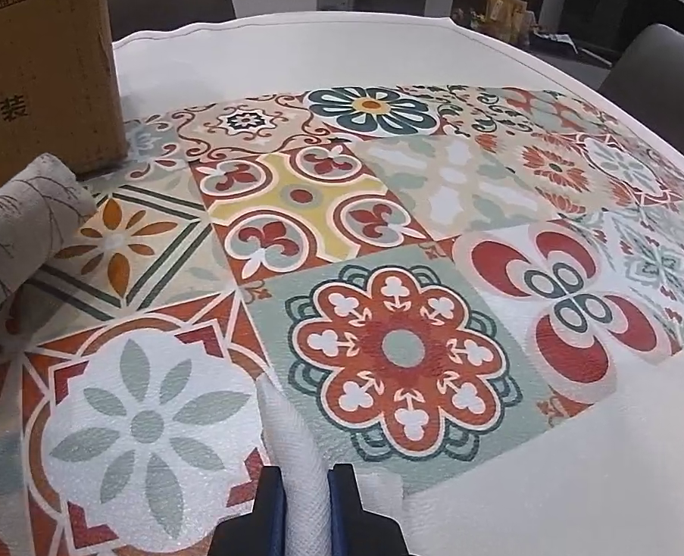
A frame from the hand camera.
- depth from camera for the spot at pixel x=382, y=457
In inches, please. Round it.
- Roughly 5 inches.
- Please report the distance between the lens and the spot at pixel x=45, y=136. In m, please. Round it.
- Roughly 0.20 metres.
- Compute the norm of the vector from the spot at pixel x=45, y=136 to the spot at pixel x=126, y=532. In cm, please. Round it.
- Roughly 20 centimetres.
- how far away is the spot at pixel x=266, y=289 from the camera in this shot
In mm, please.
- Roughly 178 millimetres.
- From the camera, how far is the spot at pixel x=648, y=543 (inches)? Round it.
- Roughly 4 inches.
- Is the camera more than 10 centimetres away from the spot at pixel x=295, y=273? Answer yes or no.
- Yes.
